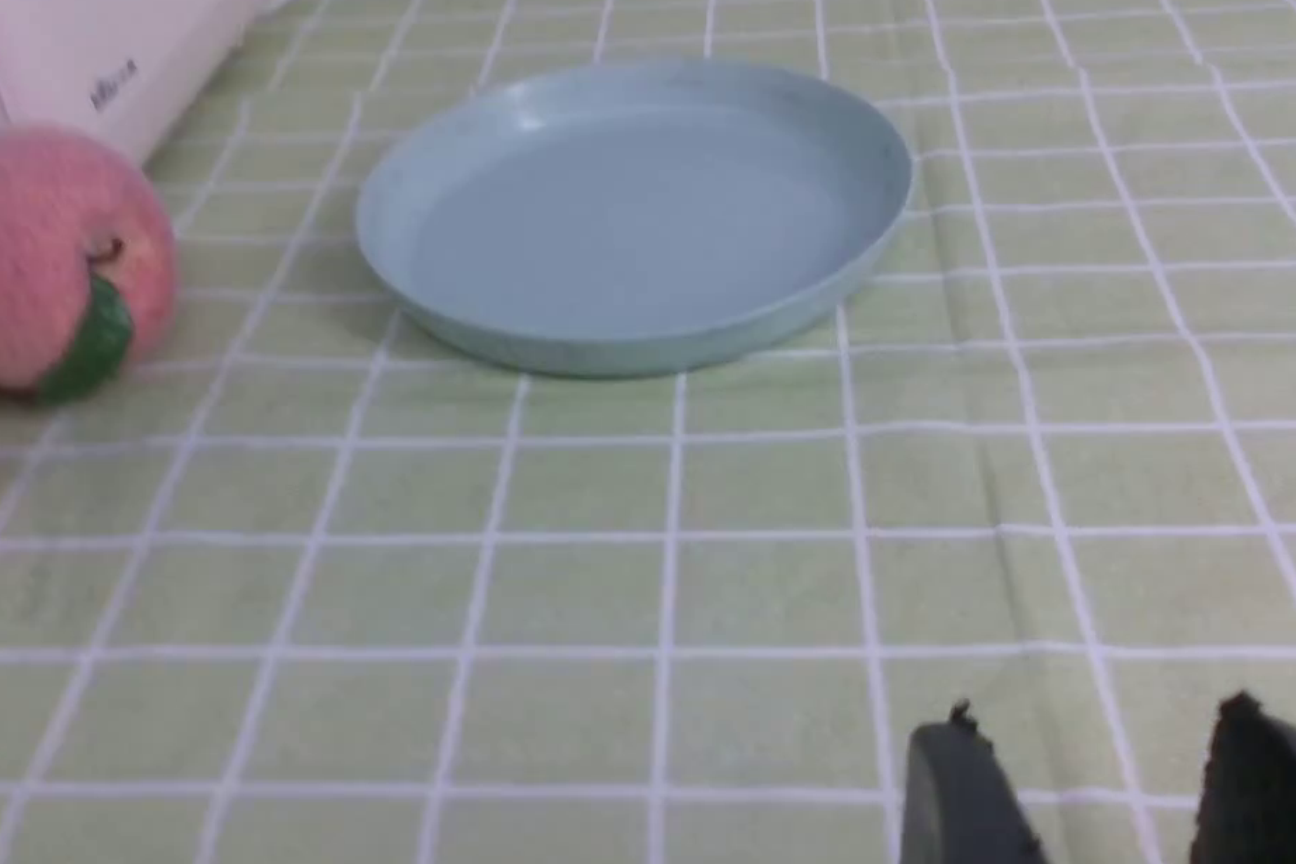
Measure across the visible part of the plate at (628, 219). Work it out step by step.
Actual size ≈ 18.2 cm
Edge pixels: (358, 238), (907, 200)
Apparent size = √((907 - 358)² + (238 - 200)²) = 550 px
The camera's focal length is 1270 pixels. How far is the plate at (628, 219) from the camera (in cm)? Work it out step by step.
Distance = focal length × actual size / apparent size = 1270 × 18.2 / 550 = 42.0 cm
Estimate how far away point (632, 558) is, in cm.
32.3
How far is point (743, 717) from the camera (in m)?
0.28
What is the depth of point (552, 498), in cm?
34.4
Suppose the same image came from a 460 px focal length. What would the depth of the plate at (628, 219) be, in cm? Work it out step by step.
Distance = focal length × actual size / apparent size = 460 × 18.2 / 550 = 15.2 cm
